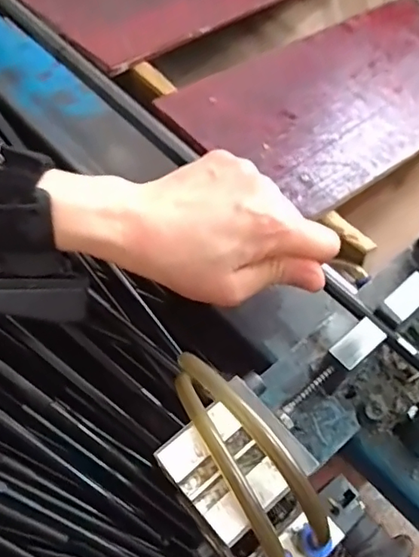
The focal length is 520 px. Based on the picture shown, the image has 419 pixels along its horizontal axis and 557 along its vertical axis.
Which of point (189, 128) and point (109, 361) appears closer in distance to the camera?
point (109, 361)

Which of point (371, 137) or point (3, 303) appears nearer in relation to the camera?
point (3, 303)

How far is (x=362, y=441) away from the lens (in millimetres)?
298

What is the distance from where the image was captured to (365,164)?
423 mm

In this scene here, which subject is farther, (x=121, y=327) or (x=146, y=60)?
(x=146, y=60)

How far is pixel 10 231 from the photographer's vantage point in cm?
25.4

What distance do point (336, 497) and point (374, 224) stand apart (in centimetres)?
29.5

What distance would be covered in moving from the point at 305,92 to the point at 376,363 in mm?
268

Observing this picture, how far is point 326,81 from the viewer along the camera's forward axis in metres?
0.488

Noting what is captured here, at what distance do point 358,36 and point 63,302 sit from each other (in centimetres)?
42.0

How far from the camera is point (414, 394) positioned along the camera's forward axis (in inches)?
12.16

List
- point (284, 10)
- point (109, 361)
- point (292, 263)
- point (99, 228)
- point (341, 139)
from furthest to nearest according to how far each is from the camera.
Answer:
point (284, 10) > point (341, 139) > point (109, 361) > point (292, 263) > point (99, 228)

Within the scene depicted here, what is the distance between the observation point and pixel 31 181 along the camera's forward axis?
0.250 metres

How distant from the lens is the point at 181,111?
1.437ft

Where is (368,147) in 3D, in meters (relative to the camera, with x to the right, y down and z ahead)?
(0.131, -0.106, 0.434)

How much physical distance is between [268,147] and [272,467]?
0.904ft

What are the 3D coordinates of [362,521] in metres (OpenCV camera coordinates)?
(0.077, 0.122, 0.250)

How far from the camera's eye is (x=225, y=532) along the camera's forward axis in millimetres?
212

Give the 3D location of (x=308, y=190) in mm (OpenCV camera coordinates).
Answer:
(75, -66, 400)

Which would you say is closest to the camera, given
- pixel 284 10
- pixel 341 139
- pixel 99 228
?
pixel 99 228

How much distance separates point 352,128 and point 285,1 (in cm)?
23.4

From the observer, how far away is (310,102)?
46.9cm

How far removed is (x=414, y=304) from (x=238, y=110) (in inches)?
9.84
